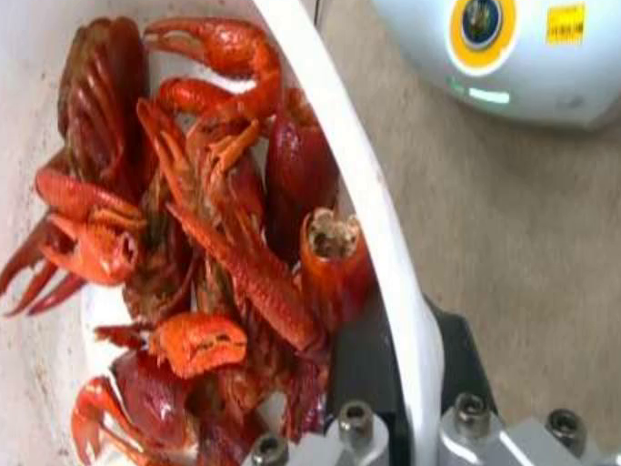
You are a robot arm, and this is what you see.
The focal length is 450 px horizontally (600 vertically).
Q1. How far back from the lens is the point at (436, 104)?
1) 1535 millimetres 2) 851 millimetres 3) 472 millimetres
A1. 2

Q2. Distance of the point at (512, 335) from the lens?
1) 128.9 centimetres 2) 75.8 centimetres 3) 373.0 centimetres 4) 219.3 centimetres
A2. 2

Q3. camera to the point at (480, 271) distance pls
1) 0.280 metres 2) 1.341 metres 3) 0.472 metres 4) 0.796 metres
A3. 4

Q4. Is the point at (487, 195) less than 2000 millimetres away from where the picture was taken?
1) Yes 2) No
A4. 1

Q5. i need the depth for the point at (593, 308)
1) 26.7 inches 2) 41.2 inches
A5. 1

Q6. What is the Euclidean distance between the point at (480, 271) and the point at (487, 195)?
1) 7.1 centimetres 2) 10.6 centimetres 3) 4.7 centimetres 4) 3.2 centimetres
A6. 2

